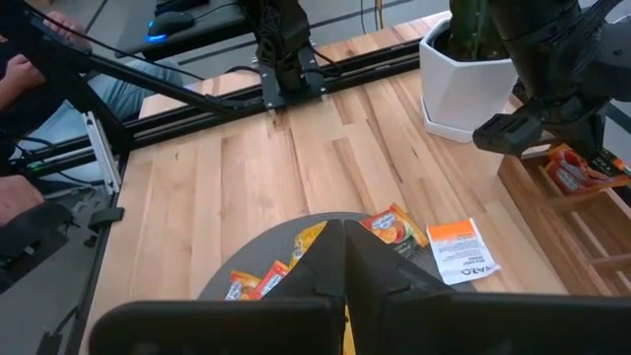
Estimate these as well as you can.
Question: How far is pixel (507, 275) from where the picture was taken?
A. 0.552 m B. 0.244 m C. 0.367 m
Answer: C

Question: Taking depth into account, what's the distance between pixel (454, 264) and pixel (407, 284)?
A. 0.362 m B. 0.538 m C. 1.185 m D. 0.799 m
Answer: A

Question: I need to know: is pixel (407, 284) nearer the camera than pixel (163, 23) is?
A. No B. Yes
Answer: B

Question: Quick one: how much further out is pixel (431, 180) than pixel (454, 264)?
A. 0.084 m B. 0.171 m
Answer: A

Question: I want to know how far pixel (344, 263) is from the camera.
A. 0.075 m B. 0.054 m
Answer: A

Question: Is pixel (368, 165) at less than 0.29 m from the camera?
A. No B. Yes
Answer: A

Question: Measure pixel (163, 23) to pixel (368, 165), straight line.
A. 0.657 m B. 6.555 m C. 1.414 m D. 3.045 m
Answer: A

